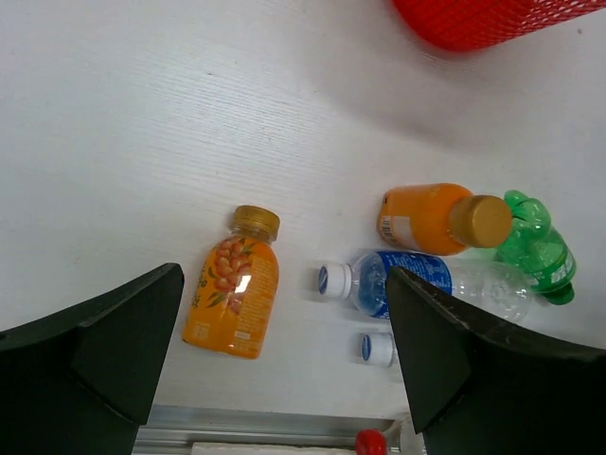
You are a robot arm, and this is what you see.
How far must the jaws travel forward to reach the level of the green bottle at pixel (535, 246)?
That'd be 6 inches.
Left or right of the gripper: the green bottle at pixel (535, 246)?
Going by the photo, right.
